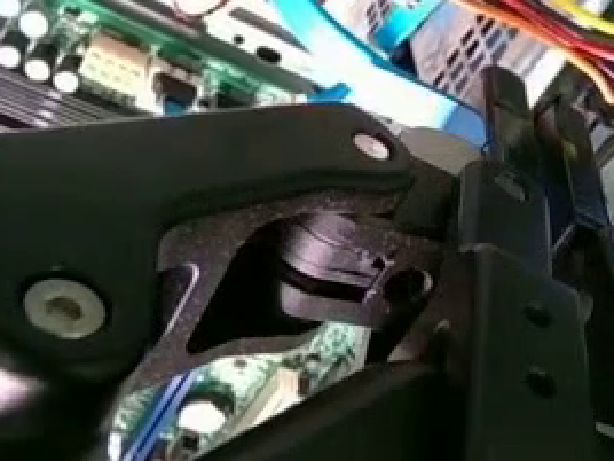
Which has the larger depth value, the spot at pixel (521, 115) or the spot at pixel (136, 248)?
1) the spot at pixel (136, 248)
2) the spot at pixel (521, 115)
2
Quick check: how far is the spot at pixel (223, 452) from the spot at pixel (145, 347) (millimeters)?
10 millimeters
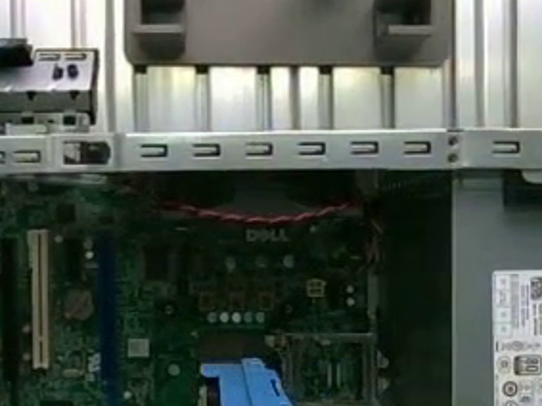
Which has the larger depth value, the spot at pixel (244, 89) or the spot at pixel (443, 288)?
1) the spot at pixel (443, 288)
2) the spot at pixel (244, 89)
2
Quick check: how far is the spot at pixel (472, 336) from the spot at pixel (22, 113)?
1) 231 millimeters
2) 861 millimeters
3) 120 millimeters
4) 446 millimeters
1
